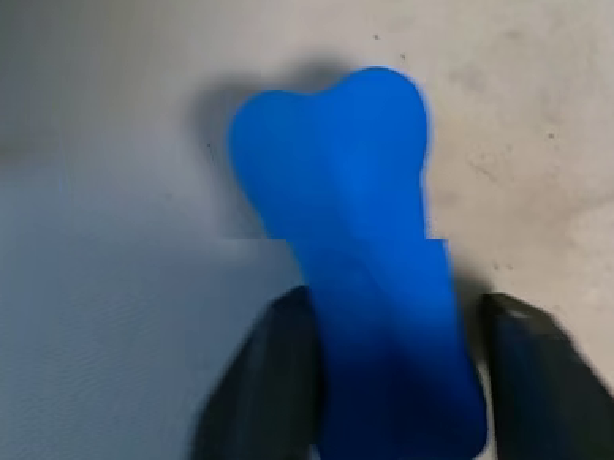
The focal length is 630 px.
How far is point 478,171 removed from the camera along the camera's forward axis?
13.2cm

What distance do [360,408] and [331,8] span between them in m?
0.082

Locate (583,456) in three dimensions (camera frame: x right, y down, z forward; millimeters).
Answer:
(34, 28, 73)

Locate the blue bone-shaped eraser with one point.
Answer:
(360, 299)

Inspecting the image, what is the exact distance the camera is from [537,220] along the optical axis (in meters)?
0.131

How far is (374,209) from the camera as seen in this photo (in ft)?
0.336

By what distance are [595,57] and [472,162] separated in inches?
1.33

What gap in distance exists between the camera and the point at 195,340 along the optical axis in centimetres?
14.1

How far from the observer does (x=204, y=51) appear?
136 millimetres

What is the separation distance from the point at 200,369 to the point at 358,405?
46 millimetres

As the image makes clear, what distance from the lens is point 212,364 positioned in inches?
5.52

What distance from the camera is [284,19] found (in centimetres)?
13.3

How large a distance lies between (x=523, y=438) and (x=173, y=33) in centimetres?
10.5

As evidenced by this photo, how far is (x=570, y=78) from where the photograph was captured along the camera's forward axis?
129 mm

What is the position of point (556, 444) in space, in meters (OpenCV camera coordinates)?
(0.032, 0.028, 0.076)

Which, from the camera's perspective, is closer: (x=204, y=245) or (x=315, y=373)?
(x=315, y=373)

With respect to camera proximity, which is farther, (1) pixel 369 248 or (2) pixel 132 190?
(2) pixel 132 190
